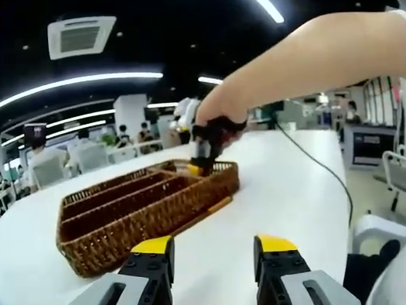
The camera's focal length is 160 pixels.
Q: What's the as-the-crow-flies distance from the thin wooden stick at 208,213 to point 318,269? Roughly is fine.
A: about 179 millimetres
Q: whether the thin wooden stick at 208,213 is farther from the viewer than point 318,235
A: yes
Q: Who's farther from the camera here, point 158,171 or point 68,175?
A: point 68,175
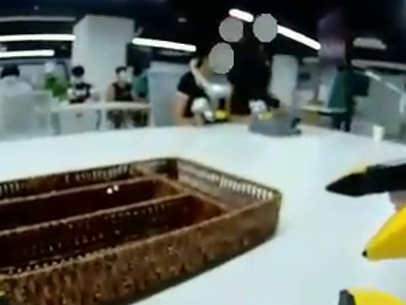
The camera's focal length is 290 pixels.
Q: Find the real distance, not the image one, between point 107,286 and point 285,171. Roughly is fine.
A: about 532 millimetres
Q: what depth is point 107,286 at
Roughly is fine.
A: about 206 millimetres
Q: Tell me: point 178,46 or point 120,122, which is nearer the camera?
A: point 120,122
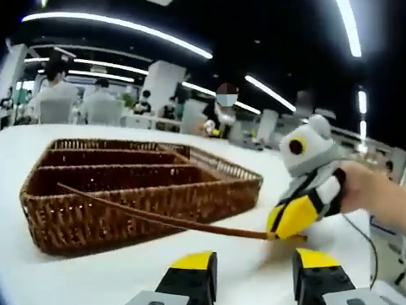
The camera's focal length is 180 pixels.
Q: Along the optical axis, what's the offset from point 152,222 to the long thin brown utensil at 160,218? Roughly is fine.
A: about -43 millimetres
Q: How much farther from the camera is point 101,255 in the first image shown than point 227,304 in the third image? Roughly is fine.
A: 42 millimetres
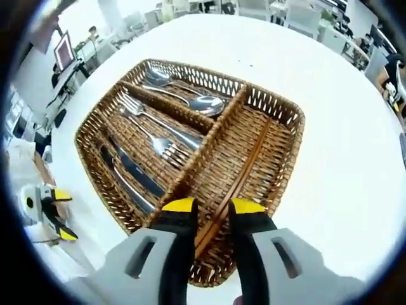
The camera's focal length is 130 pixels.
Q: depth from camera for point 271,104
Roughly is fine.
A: about 176 millimetres
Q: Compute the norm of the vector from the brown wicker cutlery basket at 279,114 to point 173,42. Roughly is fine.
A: about 468 millimetres
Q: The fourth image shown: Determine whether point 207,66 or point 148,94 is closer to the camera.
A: point 148,94
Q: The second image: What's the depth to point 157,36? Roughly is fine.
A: about 4408 millimetres
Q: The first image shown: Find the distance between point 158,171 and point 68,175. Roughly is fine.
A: about 2001 millimetres
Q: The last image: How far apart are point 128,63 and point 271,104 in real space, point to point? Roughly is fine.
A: about 495 millimetres
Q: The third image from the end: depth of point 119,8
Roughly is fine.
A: about 4080 millimetres
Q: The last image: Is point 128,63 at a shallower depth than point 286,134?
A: no
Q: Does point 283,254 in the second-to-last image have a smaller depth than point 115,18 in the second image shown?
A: yes
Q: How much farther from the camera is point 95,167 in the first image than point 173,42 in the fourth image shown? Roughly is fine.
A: 1475 millimetres
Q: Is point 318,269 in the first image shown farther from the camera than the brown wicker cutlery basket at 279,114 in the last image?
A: no
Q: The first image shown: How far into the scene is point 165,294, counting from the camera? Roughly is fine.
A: about 60 millimetres
